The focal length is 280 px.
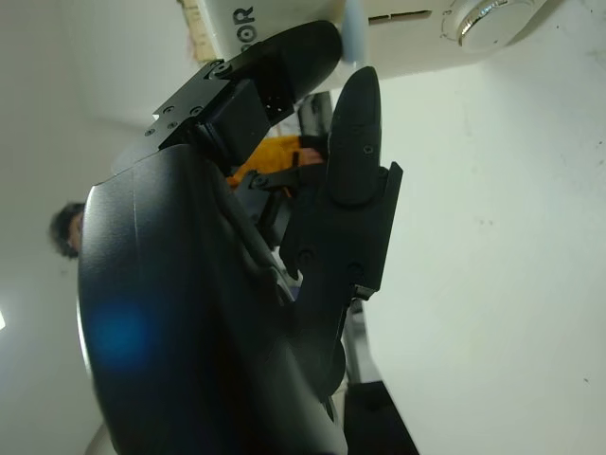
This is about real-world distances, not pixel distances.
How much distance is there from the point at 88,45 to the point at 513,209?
13.008 ft

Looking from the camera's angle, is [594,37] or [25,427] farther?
[25,427]

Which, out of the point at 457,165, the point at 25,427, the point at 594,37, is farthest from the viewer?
the point at 25,427

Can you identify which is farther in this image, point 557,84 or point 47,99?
point 47,99

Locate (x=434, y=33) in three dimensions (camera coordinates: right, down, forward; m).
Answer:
(0.075, -0.101, 0.151)

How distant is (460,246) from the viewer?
282 millimetres

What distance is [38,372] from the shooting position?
2.29 meters

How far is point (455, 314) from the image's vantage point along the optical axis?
0.32 m

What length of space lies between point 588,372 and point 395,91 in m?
0.31

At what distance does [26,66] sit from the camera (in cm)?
241.0

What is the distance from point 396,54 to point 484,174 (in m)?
0.13

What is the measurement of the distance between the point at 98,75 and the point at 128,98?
1.076ft

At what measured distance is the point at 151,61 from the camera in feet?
10.58

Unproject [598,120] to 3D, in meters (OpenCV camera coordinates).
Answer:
(0.158, -0.052, 0.141)

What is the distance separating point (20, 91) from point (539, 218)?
3.52 metres

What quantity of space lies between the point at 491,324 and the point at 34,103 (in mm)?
3533

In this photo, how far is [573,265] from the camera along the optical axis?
6.79 inches

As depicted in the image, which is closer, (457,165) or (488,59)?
(488,59)

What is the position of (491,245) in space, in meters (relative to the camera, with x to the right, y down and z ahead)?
(0.166, 0.021, 0.238)

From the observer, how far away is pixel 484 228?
0.795ft

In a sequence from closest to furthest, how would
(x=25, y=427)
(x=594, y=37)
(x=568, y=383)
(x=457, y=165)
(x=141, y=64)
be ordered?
(x=594, y=37) → (x=568, y=383) → (x=457, y=165) → (x=25, y=427) → (x=141, y=64)

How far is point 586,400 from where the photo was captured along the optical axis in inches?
6.90

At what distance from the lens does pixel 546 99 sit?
0.17 m
